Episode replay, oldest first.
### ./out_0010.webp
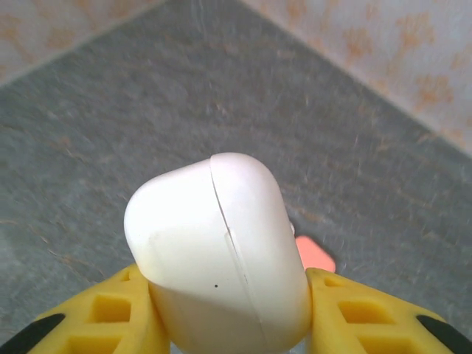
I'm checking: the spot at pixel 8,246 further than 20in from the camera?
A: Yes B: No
B: No
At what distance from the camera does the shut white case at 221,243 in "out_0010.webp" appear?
3in
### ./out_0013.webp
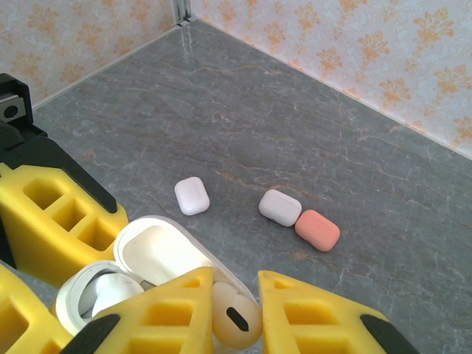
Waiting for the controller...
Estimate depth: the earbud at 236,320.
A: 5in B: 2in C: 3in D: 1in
C: 3in
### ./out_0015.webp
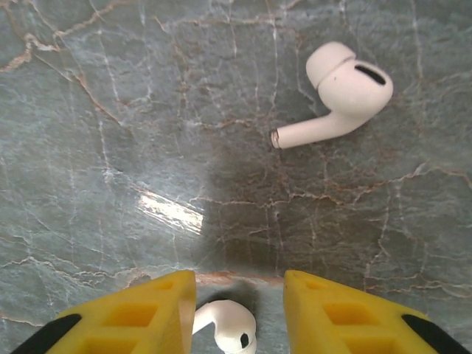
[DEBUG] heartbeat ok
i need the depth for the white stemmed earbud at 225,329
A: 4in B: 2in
A: 4in
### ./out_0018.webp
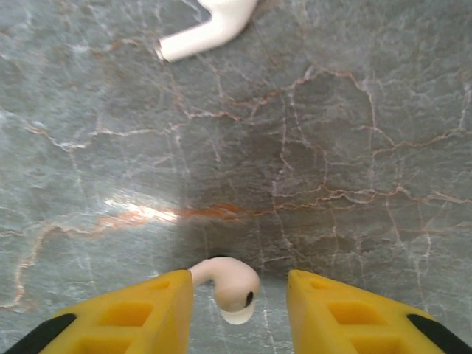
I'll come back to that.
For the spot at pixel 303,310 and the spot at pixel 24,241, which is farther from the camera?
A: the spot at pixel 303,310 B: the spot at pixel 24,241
B: the spot at pixel 24,241
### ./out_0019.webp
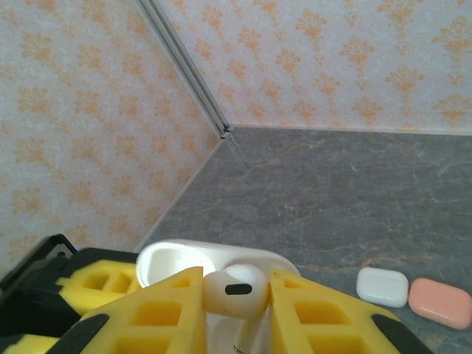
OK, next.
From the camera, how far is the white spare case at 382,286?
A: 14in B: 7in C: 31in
A: 14in
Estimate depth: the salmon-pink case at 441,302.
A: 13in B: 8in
A: 13in
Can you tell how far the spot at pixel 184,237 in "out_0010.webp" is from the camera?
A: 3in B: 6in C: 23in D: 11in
A: 3in
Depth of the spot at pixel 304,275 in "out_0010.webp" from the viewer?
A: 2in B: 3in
B: 3in
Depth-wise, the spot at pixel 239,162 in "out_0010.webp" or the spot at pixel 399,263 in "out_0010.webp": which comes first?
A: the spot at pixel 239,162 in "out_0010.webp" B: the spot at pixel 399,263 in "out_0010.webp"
A: the spot at pixel 239,162 in "out_0010.webp"
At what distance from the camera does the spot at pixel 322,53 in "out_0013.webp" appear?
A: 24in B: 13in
A: 24in
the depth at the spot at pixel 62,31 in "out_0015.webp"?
4in
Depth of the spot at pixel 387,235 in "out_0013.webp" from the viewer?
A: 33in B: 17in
B: 17in
